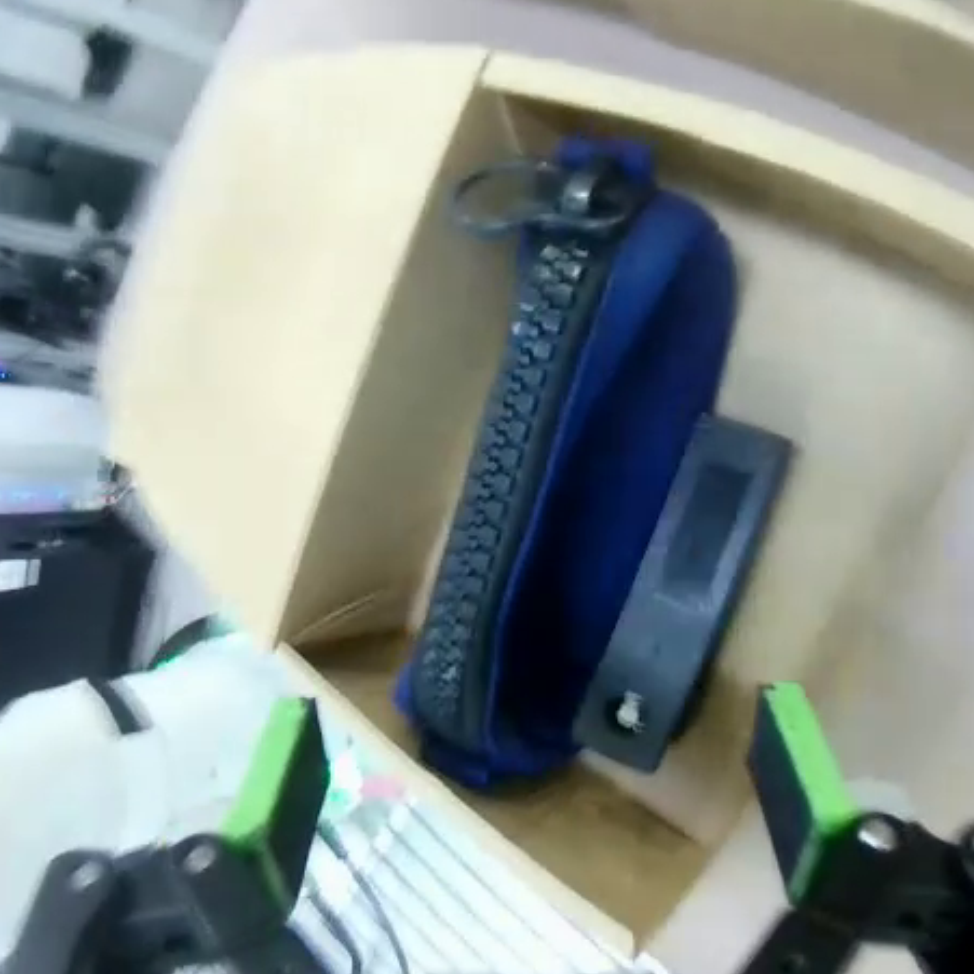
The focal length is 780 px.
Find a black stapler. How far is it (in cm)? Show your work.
Location: (694, 564)
Endpoints: (616, 760), (754, 427)
Span in the image = sqrt((754 - 616)^2 + (760 - 427)^2) = 360 px
Actual span: about 12.5 cm
Distance = focal length * actual span / span in the image = 780 * 12.5 / 360 = 27.1 cm
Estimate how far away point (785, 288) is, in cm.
26.6
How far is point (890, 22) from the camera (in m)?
0.164
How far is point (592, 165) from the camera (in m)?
0.217
